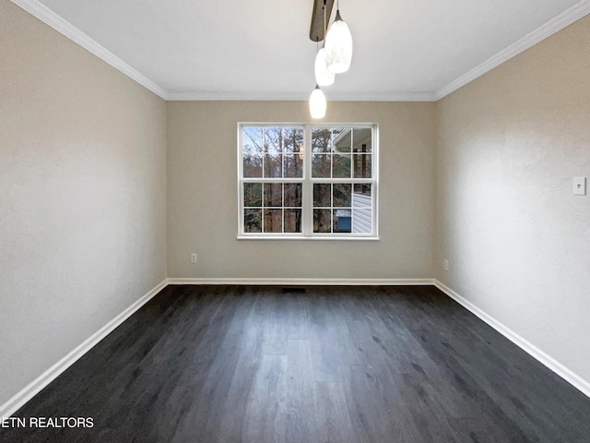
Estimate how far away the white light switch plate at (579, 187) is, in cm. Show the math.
Opposite edges: (579, 176), (579, 195)
Physical span ≈ 12.4 cm
Span in pixels = 195 - 176 = 19 px
Focal length ≈ 310 px
Depth = focal length · physical span / span in pixels = 310 · 12.4 / 19 = 202.3 cm
